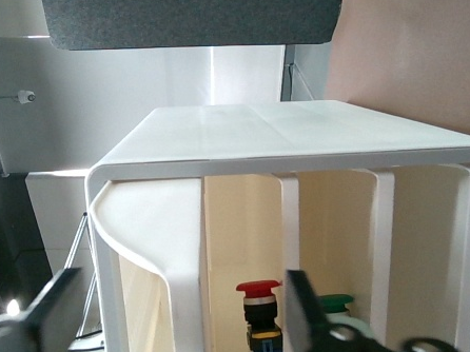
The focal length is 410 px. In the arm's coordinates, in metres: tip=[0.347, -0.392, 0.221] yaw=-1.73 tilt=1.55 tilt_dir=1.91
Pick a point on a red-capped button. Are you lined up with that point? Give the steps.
Red-capped button: at (258, 294)
Where the gripper would land, going straight down: (202, 296)
Error right in the picture ≈ -0.114 m (measured in the arm's xy plane; from this camera angle, the point appears right of the landing spot)
Error up in the picture ≈ -0.158 m
Picture right, in the arm's axes = (cos(yaw), sin(yaw)) = (cos(-1.73), sin(-1.73)) = (-0.159, -0.987)
Picture up, in the arm's axes = (-sin(yaw), cos(yaw)) = (0.987, -0.159)
Move = error right × picture right + error up × picture up = -0.114 × (-0.159, -0.987) + (-0.158) × (0.987, -0.159) = (-0.138, 0.138) m
New position = tip + move = (0.347, -0.392) + (-0.138, 0.138) = (0.209, -0.254) m
Distance to move = √((-0.138)² + 0.138²) = 0.195 m
Lined up (within 0.02 m)? 0.195 ≥ 0.02, so no
